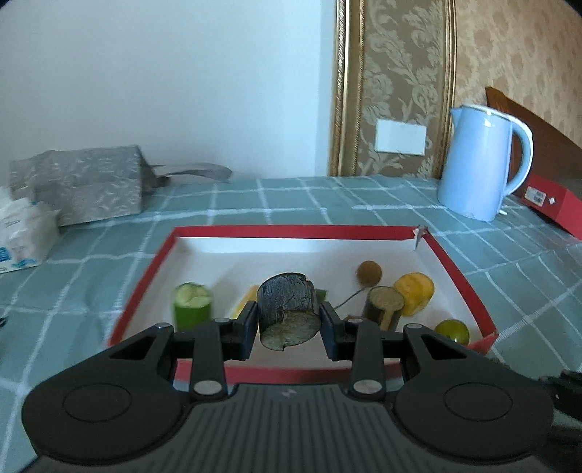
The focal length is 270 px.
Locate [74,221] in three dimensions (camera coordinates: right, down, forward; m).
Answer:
(-0.372, -0.036, 0.363)

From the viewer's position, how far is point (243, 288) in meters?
0.272

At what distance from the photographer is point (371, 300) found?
0.704ft

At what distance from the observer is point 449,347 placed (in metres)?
0.075

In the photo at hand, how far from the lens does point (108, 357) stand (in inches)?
2.54

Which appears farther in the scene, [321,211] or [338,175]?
[338,175]

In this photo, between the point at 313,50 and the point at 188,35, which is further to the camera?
the point at 313,50

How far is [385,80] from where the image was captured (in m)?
0.595

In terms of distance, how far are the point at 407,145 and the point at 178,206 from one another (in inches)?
24.70

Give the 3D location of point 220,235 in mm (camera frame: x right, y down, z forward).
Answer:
(-83, -9, 323)

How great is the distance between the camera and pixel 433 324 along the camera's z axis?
0.758 ft

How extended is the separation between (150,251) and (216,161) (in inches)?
17.37

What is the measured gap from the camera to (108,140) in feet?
1.941

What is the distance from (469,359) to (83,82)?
2.899 feet

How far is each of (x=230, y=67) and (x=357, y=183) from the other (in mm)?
440

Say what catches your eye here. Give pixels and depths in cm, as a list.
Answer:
- dark eggplant chunk [287,313]: 13.0 cm

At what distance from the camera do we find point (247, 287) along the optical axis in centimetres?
27.4

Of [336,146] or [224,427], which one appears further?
[336,146]
